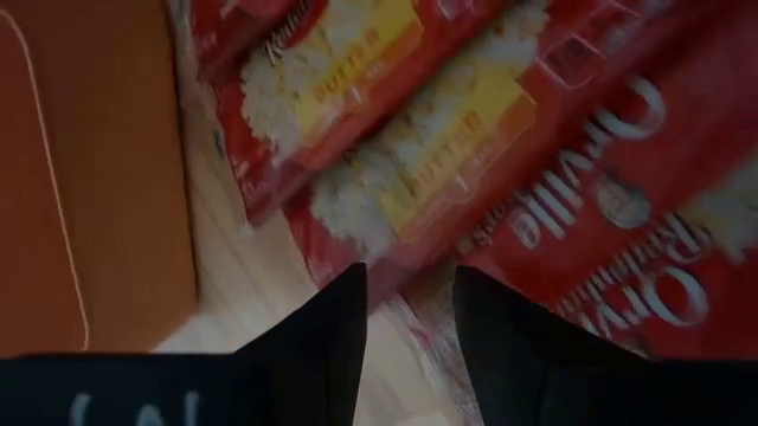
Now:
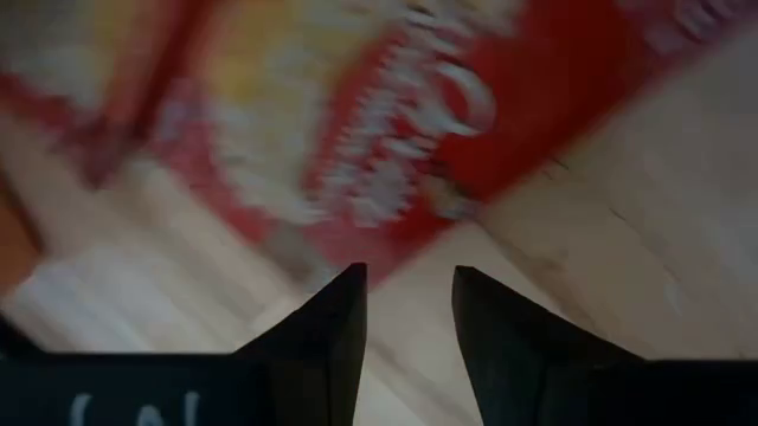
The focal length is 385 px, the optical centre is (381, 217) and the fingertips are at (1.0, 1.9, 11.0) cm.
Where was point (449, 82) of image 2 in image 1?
[671, 280]
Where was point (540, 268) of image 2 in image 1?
out of view
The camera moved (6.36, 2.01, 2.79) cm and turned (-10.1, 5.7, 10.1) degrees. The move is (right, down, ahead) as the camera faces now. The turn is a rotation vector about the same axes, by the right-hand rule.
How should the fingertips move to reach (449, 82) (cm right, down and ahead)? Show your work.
Same point in image 1: (671, 280)
Lens distortion: small
With the camera's turn undone = (671, 280) rotated by (10.1, -5.7, -10.1) degrees = (615, 165)
Shift in x = 615 − 449 = 166 px
Pixels from centre = 615 − 381 = 234 px
Depth = (focal length × move right − pixels from centre × move ahead) ÷ shift = (385 × 6.36 − 234 × 2.79) ÷ 166 = (2448.6 − 652.86) ÷ 166 = 1795.74 ÷ 166 = 10.8 cm
Right of the camera = (x − centre x) × depth ÷ focal length = (449 − 381) × 10.8 ÷ 385 = 1.9 cm
Down from the camera = (y − centre y) × depth ÷ focal length = (82 − 217) × 10.8 ÷ 385 = -3.8 cm
Offset = (right, down, depth) − fingertips = (1.9, -3.8, 10.8) − (1.0, 1.9, 11.0) = (0.9, -5.7, -0.2) cm
Between the fingers? no
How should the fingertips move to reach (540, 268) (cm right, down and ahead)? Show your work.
Same point in image 1: out of view, so can't triangulate
Depth by eye ≈ 12.3 cm
Right of the camera = (x − centre x) × depth ÷ focal length = (540 − 381) × 12.3 ÷ 385 = 5.1 cm
Down from the camera = (y − centre y) × depth ÷ focal length = (268 − 217) × 12.3 ÷ 385 = 1.6 cm
Offset = (right, down, depth) − fingertips = (5.1, 1.6, 12.3) − (1.0, 1.9, 11.0) = (4.1, -0.3, 1.3) cm
Between the fingers? maybe
